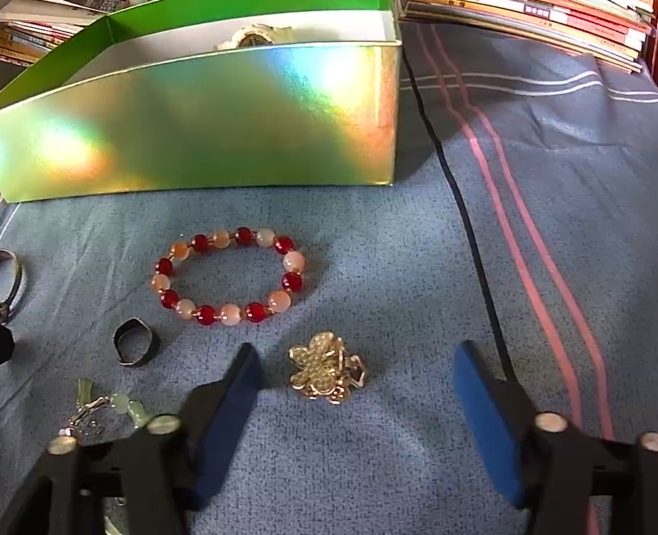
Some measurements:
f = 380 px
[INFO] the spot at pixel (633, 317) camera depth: 12 centimeters
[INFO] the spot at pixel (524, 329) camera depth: 13 centimeters
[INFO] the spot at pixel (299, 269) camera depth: 15 centimeters
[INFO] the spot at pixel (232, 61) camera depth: 13 centimeters
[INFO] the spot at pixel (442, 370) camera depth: 12 centimeters
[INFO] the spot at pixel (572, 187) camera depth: 17 centimeters
